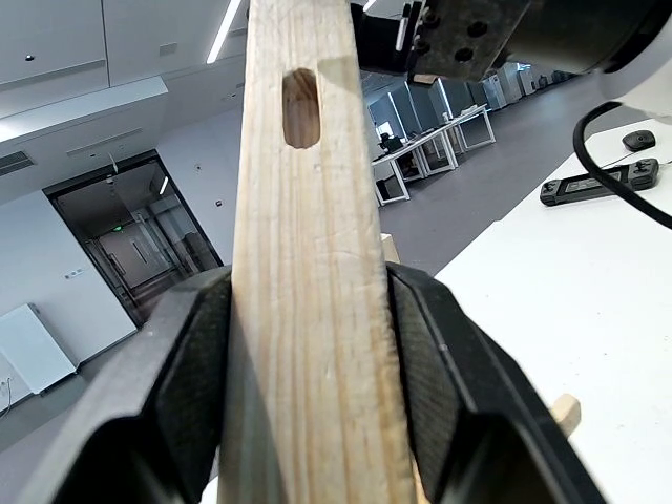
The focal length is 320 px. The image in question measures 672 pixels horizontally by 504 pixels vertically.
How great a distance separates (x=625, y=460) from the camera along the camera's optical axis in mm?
280

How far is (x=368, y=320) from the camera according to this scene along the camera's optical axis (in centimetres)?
7.6

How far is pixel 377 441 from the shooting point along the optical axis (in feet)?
0.218

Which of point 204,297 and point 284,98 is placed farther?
point 284,98

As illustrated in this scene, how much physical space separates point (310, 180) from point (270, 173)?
0.040 feet

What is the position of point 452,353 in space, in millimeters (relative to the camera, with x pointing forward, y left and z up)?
(56, -22, -16)

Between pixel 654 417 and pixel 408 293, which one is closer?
pixel 408 293

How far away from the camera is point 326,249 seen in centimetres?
8.4

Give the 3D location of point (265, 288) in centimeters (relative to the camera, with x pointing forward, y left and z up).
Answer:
(8.1, 1.6, -0.7)

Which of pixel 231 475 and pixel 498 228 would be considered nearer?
pixel 231 475

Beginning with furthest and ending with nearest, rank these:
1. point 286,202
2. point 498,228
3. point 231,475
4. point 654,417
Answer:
point 498,228, point 654,417, point 286,202, point 231,475

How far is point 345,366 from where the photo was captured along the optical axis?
72 millimetres

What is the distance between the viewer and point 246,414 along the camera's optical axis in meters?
0.070

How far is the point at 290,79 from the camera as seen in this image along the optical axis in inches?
4.27

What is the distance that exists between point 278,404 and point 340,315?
24 millimetres

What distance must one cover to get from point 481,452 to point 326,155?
0.080 m

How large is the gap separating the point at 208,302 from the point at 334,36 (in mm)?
102

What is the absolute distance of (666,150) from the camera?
0.717 metres

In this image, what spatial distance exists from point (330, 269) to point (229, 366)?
33 millimetres

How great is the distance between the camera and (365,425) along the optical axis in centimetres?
6.7

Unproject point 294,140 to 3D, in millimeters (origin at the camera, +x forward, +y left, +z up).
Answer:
(105, 11, 40)

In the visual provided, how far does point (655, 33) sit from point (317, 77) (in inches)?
5.93

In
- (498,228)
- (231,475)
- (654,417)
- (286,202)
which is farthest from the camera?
(498,228)
